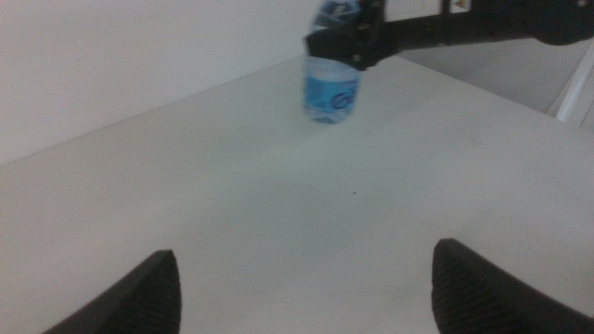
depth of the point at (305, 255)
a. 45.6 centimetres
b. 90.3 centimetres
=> a
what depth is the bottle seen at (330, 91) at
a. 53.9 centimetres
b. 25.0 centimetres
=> a
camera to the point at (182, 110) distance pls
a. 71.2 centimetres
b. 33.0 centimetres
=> a
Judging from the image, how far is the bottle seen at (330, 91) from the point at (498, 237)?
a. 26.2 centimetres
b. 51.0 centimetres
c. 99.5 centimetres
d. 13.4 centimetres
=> a
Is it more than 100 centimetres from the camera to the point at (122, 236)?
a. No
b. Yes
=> a
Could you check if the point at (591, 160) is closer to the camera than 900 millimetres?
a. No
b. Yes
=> b
